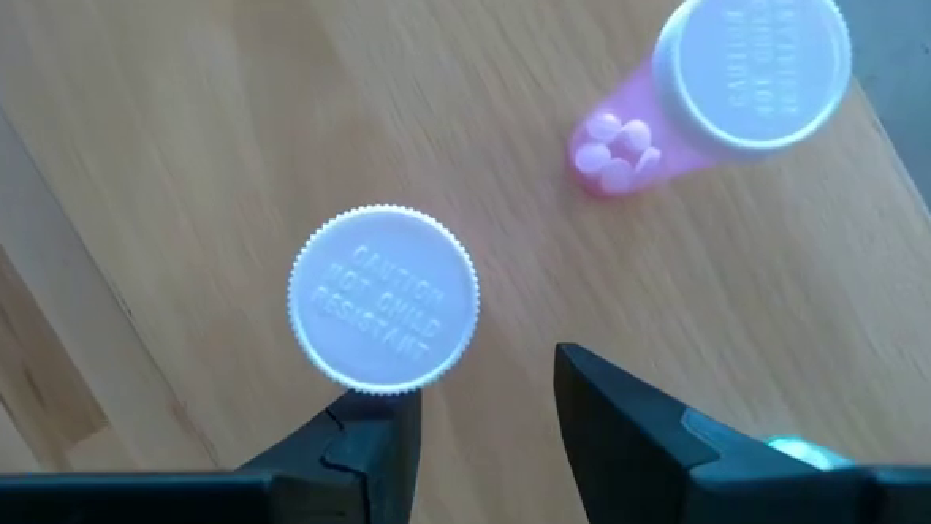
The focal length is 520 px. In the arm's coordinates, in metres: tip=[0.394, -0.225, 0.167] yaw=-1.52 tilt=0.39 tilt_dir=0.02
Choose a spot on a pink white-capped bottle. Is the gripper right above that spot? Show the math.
Pink white-capped bottle: at (738, 86)
Going straight down, the gripper lands at: (487, 351)
Error right in the picture ~ 0.030 m
Error up in the picture ~ 0.044 m
Picture right, in the arm's axes = (cos(yaw), sin(yaw)) = (cos(-1.52), sin(-1.52)) = (0.051, -0.999)
Picture up, in the arm's axes = (-sin(yaw), cos(yaw)) = (0.999, 0.051)
Move = error right * picture right + error up * picture up = 0.030 * (0.051, -0.999) + 0.044 * (0.999, 0.051) = (0.045, -0.028) m
Target = tip + move = (0.394, -0.225) + (0.045, -0.028) = (0.439, -0.253) m
Length of the move = sqrt(0.045**2 + (-0.028)**2) = 0.053 m
Lined up (within 0.02 m)? 0.053 >= 0.02, so no
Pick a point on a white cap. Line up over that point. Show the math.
White cap: at (382, 280)
Going straight down, the gripper lands at: (487, 351)
Error right in the picture ~ -0.019 m
Error up in the picture ~ 0.017 m
Picture right, in the arm's axes = (cos(yaw), sin(yaw)) = (cos(-1.52), sin(-1.52)) = (0.051, -0.999)
Picture up, in the arm's axes = (-sin(yaw), cos(yaw)) = (0.999, 0.051)
Move = error right * picture right + error up * picture up = -0.019 * (0.051, -0.999) + 0.017 * (0.999, 0.051) = (0.016, 0.020) m
Target = tip + move = (0.394, -0.225) + (0.016, 0.020) = (0.410, -0.205) m
Length of the move = sqrt(0.016**2 + 0.020**2) = 0.026 m
Already lined up (within 0.02 m)? 0.026 >= 0.02, so no
